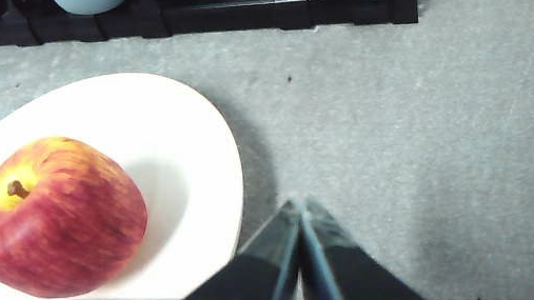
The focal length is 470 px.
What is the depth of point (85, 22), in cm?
35.7
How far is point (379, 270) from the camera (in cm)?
9.1
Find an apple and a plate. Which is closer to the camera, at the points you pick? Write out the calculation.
Apple: at (54, 218), depth ≈ 19.9 cm
Plate: at (193, 153), depth ≈ 27.3 cm
Comparison: 19.9 < 27.3
Closer to the camera: apple
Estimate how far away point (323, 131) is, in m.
0.271
